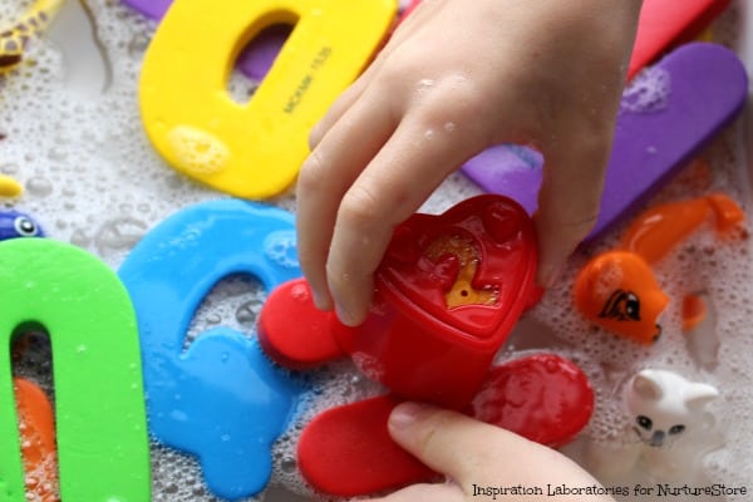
Measured in 3D, the distance from the white cat figurine at pixel (658, 427) to the blue plastic toy at pixel (220, 360) is 13 cm.
The estimate for the length of the blue plastic toy at pixel (220, 360) is 9 cm.
The span of the white cat figurine at pixel (658, 427) from edge to edge is 3 cm.
The estimated width of the orange plastic toy at pixel (633, 274) is 4 cm.
